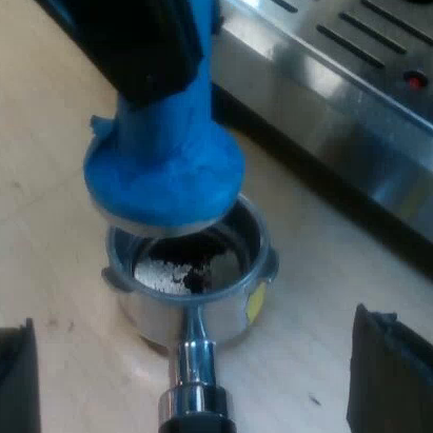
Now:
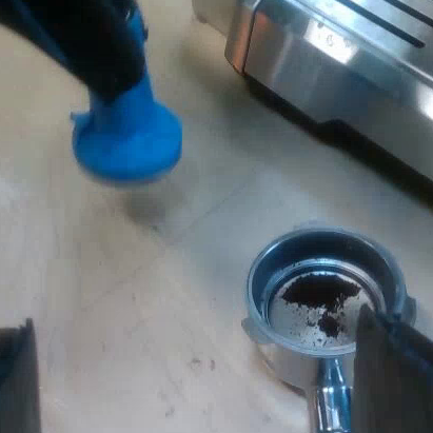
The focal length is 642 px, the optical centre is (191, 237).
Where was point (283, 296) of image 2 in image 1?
[149, 253]
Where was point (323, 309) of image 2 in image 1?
[190, 266]
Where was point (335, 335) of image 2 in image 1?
[200, 291]
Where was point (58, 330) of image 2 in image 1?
out of view
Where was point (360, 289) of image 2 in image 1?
[228, 247]
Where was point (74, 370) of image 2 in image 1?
out of view
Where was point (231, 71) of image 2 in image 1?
hidden
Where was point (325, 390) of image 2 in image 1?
[186, 344]
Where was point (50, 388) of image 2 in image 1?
out of view
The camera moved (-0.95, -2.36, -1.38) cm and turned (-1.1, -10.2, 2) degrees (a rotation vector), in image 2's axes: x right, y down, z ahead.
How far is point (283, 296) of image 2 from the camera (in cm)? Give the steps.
Match in image 1: (149, 253)
Lens distortion: small
Corrected for the turn = (149, 253) rotated by (1.1, 10.2, -2) degrees = (264, 240)
Shift in y = 240 − 296 = -56 px
Pixels from centre = 240 − 237 = 3 px
Depth = (focal length × move down − pixels from centre × move ahead) ÷ shift = (642 × (-2.36) − 3 × (-1.38)) ÷ (-56) = (-1515.12 − (-4.14)) ÷ (-56) = -1510.98 ÷ (-56) = 27.0 cm
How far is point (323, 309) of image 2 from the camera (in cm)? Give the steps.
Match in image 1: (190, 266)
Lens distortion: small
Corrected for the turn = (190, 266) rotated by (1.1, 10.2, -2) degrees = (306, 252)
Shift in y = 252 − 309 = -57 px
Pixels from centre = 252 − 237 = 15 px
Depth = (focal length × move down − pixels from centre × move ahead) ÷ shift = (642 × (-2.36) − 15 × (-1.38)) ÷ (-57) = (-1515.12 − (-20.7)) ÷ (-57) = -1494.42 ÷ (-57) = 26.2 cm
